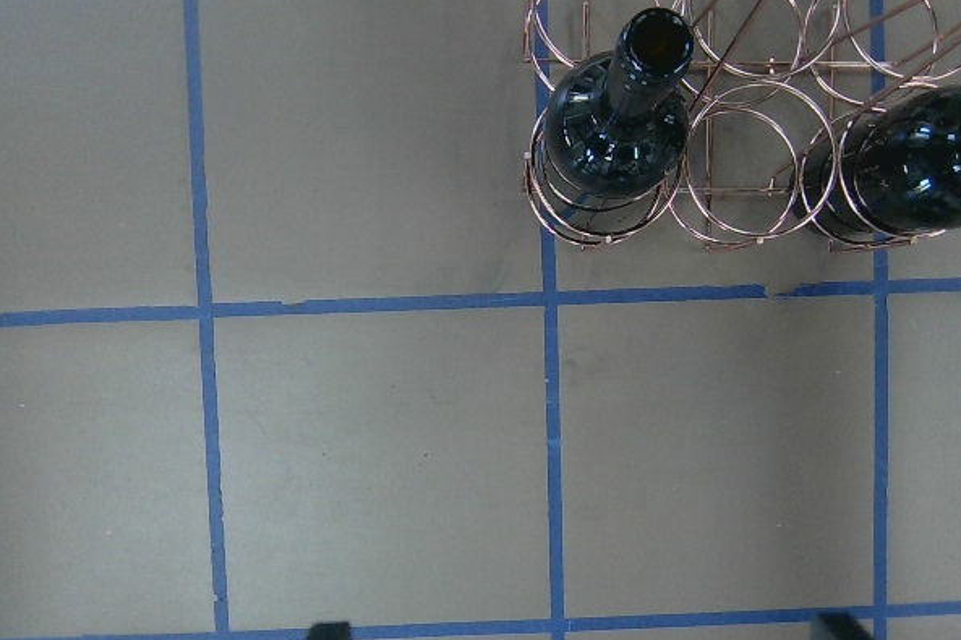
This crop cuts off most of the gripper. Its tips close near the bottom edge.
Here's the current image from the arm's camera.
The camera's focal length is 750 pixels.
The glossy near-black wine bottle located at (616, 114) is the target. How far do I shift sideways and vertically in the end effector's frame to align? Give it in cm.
3.0 cm right, 15.0 cm up
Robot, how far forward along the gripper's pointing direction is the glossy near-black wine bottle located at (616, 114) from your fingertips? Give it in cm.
18.5 cm
